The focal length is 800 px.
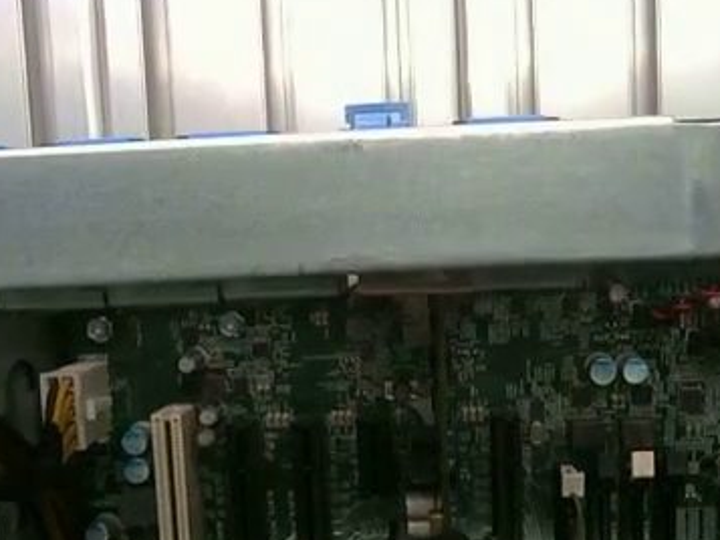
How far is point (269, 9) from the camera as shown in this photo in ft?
0.874

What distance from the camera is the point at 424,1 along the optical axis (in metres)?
0.260

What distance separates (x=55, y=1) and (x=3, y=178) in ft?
0.651

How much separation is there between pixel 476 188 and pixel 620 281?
158 millimetres

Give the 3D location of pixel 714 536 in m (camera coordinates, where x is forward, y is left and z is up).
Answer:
(0.236, -0.112, -0.084)

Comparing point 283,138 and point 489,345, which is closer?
point 283,138

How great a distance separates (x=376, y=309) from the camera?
247 millimetres

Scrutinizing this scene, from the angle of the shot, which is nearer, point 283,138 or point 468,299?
point 283,138

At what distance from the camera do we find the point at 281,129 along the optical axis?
0.267m

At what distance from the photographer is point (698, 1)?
25.0cm

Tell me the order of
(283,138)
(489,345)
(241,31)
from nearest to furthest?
(283,138)
(489,345)
(241,31)

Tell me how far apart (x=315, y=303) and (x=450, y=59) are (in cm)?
9.0

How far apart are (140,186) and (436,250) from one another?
1.44 inches

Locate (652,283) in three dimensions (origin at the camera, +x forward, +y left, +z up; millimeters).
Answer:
(235, -89, -4)

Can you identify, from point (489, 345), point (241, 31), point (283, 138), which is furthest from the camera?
point (241, 31)

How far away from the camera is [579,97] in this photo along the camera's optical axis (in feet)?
0.835

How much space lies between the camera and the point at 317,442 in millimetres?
245

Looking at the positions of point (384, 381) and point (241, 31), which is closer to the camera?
point (384, 381)

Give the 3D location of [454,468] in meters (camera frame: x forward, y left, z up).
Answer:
(0.244, -0.030, -0.062)

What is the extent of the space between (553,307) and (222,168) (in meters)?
0.164

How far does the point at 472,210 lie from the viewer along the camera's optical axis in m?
0.094

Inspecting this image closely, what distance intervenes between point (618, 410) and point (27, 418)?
0.587 ft

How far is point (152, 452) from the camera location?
0.251 metres
